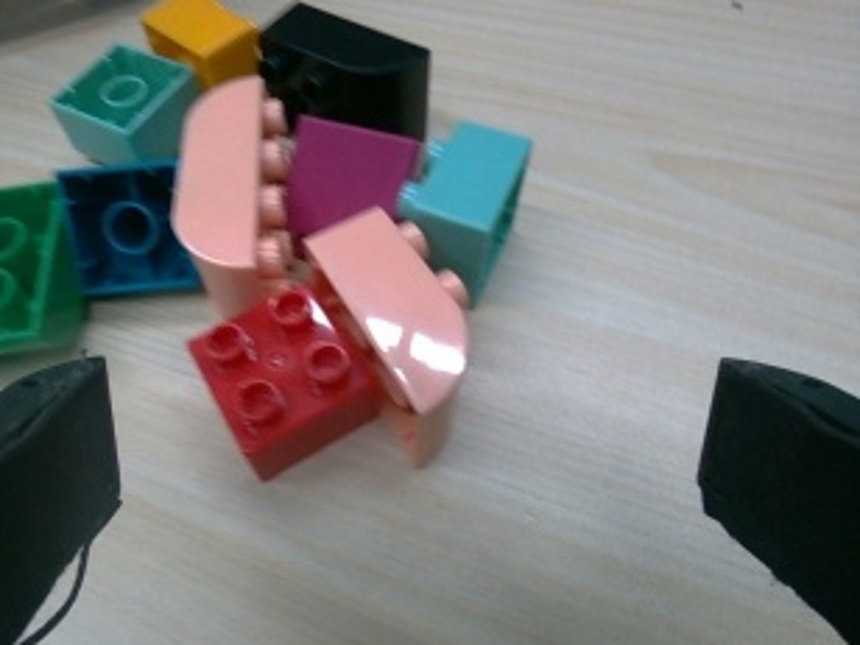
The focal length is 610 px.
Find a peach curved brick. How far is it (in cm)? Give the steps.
Position in the image: (230, 202)
Edge pixels: (173, 198), (279, 195)
Apparent size = sqrt((279 - 173)^2 + (198 - 195)^2) = 106 px
Physical size ≈ 2.5 cm
Depth = focal length * physical size / apparent size = 610 * 2.5 / 106 = 14.4 cm
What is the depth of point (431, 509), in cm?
13.3
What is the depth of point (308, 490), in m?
0.137
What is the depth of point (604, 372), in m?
0.147
